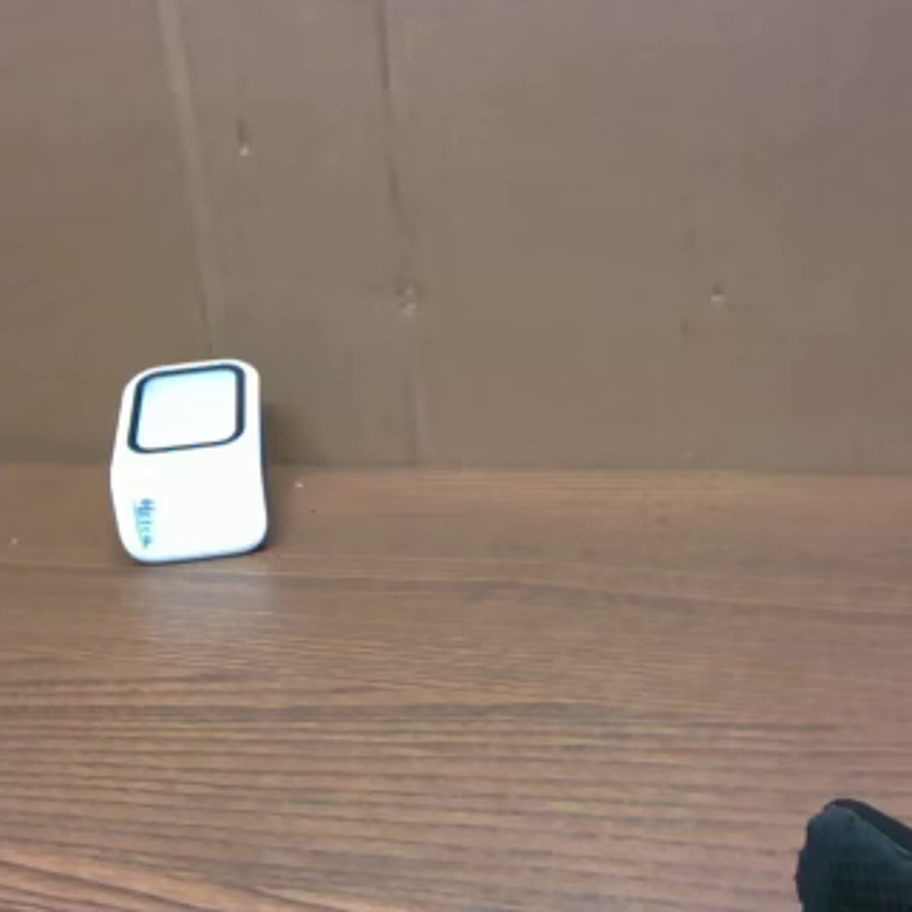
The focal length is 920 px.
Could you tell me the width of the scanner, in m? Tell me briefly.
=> To grasp the scanner, the gripper must open about 0.093 metres.
